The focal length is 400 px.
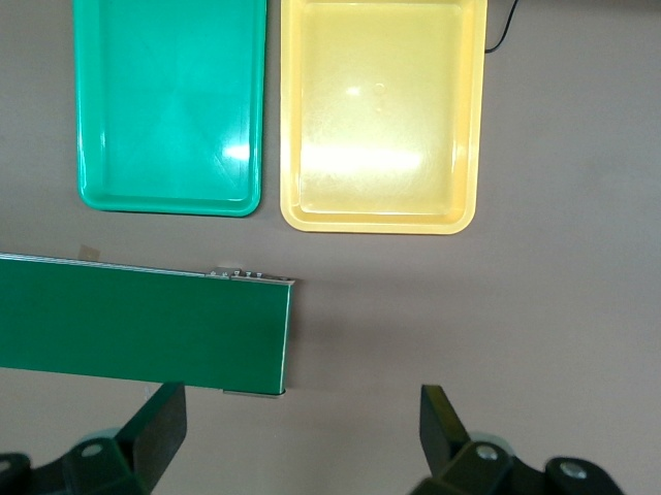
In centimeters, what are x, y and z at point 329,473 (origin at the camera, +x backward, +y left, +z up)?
(-62.1, 0.5, -35.2)

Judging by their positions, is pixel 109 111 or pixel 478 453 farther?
pixel 109 111

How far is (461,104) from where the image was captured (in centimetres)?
55.0

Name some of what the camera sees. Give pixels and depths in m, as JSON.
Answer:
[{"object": "yellow tray", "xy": [379, 113], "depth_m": 0.555}, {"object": "belt", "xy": [138, 324], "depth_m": 0.522}, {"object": "green tray", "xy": [170, 103], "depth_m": 0.558}]

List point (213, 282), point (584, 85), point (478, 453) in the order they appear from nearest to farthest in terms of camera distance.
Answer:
point (478, 453), point (213, 282), point (584, 85)

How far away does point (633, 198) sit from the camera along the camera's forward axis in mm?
565

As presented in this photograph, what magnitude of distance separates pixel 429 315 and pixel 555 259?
0.653 feet

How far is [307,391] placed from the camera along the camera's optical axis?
605 mm

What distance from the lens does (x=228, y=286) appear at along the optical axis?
1.690 feet

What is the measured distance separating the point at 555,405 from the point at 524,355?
0.314ft

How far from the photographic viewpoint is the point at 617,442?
608mm

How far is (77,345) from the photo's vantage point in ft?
1.725

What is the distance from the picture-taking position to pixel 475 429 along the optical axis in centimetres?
60.8

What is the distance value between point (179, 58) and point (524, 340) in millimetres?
641

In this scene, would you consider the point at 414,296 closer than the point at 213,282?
No

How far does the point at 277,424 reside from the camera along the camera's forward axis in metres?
0.612

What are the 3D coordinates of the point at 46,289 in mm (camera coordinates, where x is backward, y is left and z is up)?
(-518, 374, -52)
